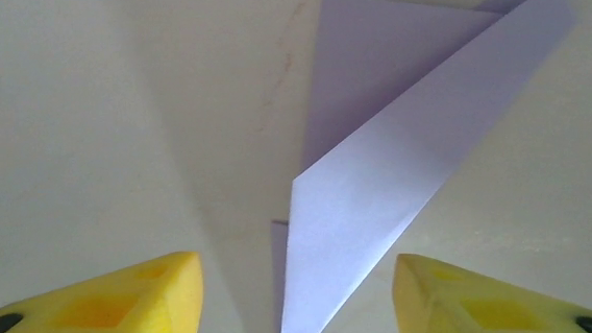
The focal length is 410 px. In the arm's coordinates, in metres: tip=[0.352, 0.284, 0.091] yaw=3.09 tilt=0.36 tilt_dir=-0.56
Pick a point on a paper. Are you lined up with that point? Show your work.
Paper: at (356, 196)
Spot straight below the gripper: (358, 159)
Error right in the image ≈ 0.000 m
Error up in the image ≈ -0.016 m
Image right, in the arm's axes = (cos(yaw), sin(yaw)) = (cos(3.09), sin(3.09)) = (-0.999, 0.052)
Image up, in the arm's axes = (-sin(yaw), cos(yaw)) = (-0.052, -0.999)
Move = error right · image right + error up · image up = 0.000 · (-0.999, 0.052) + (-0.016) · (-0.052, -0.999) = (0.001, 0.016) m
Goal = tip + move = (0.352, 0.284) + (0.001, 0.016) = (0.353, 0.300) m
Length of the move = √(0.001² + 0.016²) = 0.016 m
Lined up (within 0.02 m)? 0.016 < 0.02, so yes
